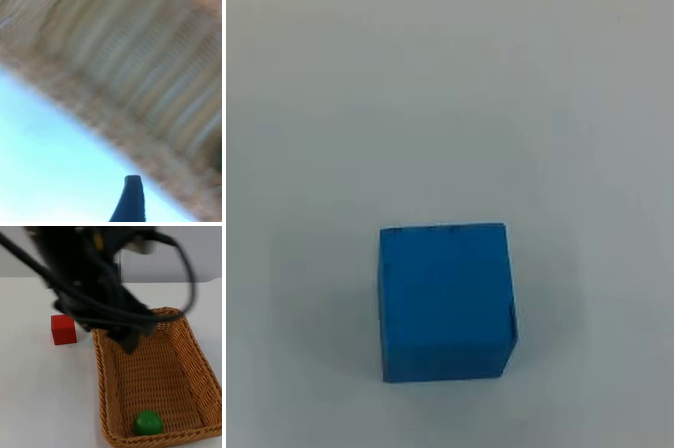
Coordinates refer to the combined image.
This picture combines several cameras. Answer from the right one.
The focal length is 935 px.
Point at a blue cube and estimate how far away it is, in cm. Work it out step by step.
Location: (447, 300)
Opposite edges: (378, 306), (515, 299)
Apparent size = sqrt((515 - 378)**2 + (306 - 299)**2) = 137 px
Real size ~ 5.1 cm
Distance from the camera = focal length * real size / apparent size = 935 * 5.1 / 137 = 34.8 cm
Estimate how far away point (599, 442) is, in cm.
38.1
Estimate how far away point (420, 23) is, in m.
0.47
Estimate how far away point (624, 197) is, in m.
0.42
